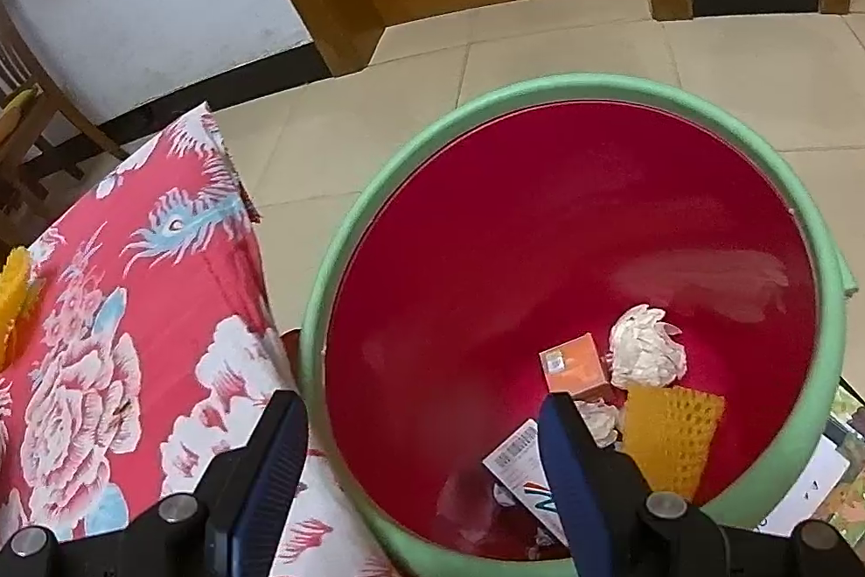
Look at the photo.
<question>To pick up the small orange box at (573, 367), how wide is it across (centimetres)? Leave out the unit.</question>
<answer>4.5</answer>
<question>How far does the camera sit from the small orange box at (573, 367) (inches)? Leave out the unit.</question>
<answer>15.7</answer>
